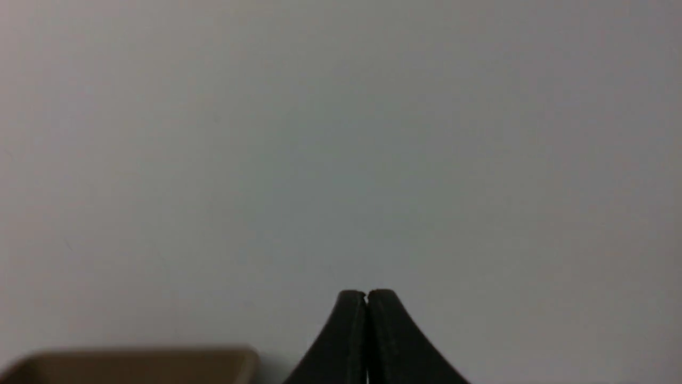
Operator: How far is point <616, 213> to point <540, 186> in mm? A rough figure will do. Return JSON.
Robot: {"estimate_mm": 75}
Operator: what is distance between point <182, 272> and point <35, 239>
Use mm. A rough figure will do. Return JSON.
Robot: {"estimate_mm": 148}
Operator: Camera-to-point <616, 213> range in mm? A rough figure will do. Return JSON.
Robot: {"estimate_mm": 439}
